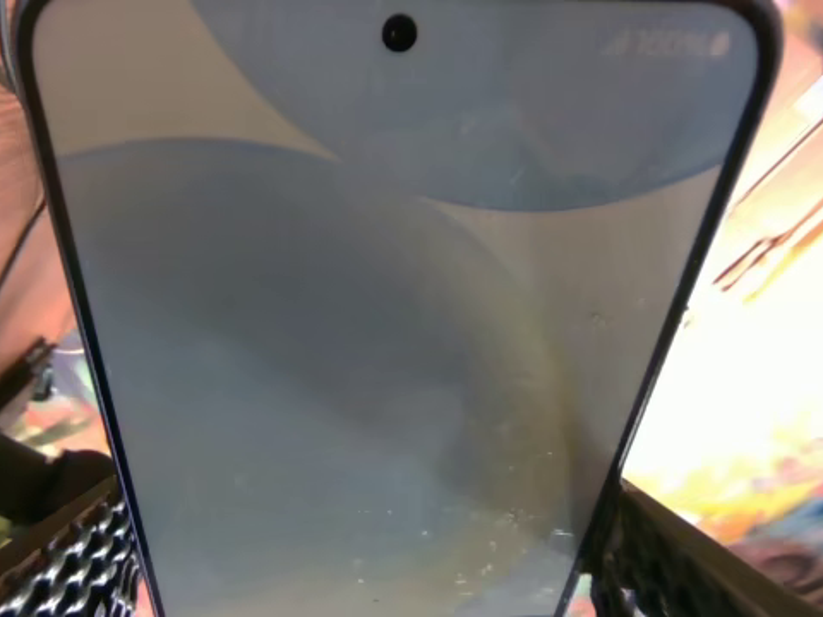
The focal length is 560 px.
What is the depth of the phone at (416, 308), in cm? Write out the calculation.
Physical span ≈ 7.4 cm
Edges: (78, 308), (683, 308)
Span in the image = 683 − 78 = 605 px
Distance from the camera = focal length × physical span / span in the image = 560 × 7.4 / 605 = 6.8 cm
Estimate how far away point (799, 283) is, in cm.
96.7
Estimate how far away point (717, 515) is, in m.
1.24
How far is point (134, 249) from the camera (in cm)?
6.6
